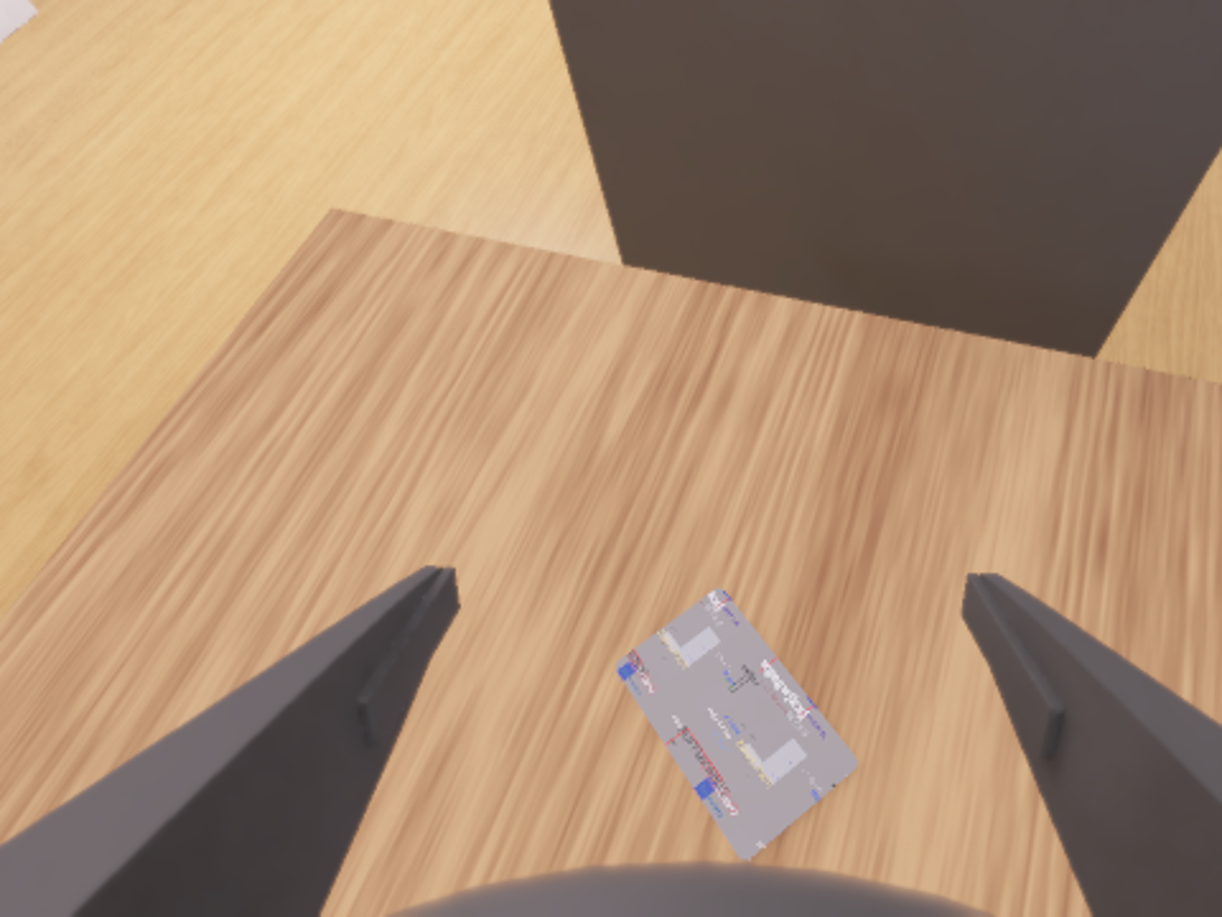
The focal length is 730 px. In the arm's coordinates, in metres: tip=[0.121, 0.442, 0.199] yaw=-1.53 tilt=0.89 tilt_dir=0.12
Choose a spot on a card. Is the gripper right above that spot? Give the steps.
Card: at (734, 722)
Where the gripper would land, going straight down: (754, 743)
Offset right in the picture ≈ -0.008 m
Offset up in the picture ≈ 0.007 m
Picture right, in the arm's axes = (cos(yaw), sin(yaw)) = (cos(-1.53), sin(-1.53)) = (0.041, -0.999)
Picture up, in the arm's axes = (-sin(yaw), cos(yaw)) = (0.999, 0.041)
Move = offset right × picture right + offset up × picture up = -0.008 × (0.041, -0.999) + 0.007 × (0.999, 0.041) = (0.007, 0.008) m
Goal = tip + move = (0.121, 0.442) + (0.007, 0.008) = (0.128, 0.450) m
Distance to move = √(0.007² + 0.008²) = 0.011 m
Lined up (within 0.02 m)? 0.011 < 0.02, so yes
